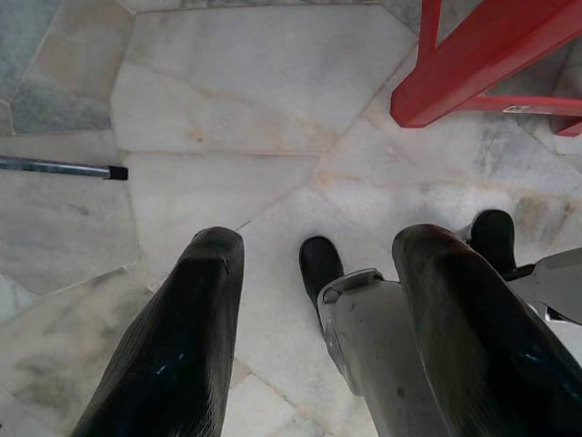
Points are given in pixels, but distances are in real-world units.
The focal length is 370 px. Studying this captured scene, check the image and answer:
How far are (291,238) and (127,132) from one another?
33.2 cm

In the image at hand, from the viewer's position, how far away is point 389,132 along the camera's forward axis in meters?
0.638

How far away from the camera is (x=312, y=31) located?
628 millimetres

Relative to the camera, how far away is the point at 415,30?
0.629 meters

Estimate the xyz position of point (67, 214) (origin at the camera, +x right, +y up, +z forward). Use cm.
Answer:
(-38.7, 0.4, 62.8)

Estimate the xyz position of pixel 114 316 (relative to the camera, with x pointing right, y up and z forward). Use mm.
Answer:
(-313, -172, 639)

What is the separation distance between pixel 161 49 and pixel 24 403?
2.155ft

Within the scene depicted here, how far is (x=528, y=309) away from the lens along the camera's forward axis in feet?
0.215

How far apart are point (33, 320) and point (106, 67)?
0.451 meters

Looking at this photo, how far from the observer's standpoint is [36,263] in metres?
0.632

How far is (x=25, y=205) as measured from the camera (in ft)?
2.055

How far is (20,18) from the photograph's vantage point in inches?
24.36

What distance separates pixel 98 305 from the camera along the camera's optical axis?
0.638m

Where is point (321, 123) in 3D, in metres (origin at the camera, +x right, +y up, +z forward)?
(0.045, 0.160, 0.636)

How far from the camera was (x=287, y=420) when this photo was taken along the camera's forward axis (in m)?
0.649

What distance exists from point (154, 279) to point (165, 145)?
0.754 feet

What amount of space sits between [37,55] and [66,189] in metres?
0.230

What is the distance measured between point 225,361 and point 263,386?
63.1cm
